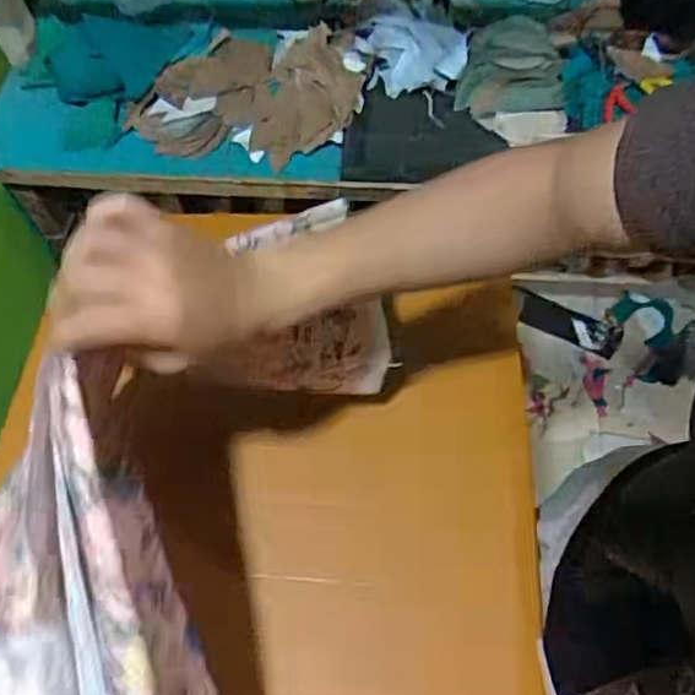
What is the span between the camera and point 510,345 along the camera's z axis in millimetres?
1399

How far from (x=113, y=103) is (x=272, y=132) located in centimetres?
22.5

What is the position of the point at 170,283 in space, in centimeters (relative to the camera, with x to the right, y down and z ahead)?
(-8.6, -3.1, 32.8)

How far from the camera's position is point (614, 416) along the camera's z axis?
133.1 centimetres

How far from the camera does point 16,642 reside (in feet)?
1.343

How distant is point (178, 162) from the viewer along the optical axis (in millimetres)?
908

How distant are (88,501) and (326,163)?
0.650 metres

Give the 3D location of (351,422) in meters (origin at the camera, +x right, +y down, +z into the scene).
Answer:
(0.003, 0.068, 0.631)

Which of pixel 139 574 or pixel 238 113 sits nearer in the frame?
pixel 139 574

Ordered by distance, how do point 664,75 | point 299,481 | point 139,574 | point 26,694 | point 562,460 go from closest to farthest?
point 26,694 < point 139,574 < point 299,481 < point 664,75 < point 562,460

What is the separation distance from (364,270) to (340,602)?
0.307 metres

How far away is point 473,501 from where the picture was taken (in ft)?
2.001

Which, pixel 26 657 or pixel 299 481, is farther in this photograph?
pixel 299 481

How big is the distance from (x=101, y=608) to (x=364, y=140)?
0.703 metres

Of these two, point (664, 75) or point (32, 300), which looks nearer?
point (664, 75)

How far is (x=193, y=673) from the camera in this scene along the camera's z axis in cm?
50.2

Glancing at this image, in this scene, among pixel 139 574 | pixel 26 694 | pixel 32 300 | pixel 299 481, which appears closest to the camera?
pixel 26 694

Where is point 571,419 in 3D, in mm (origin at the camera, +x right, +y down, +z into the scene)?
(425, 137, 1333)

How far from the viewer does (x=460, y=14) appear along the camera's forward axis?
3.256 feet

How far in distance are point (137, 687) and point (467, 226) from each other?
0.972 feet

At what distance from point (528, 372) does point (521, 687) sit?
0.884 meters

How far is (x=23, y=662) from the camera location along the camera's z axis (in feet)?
1.338

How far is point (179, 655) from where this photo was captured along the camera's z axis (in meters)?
0.502
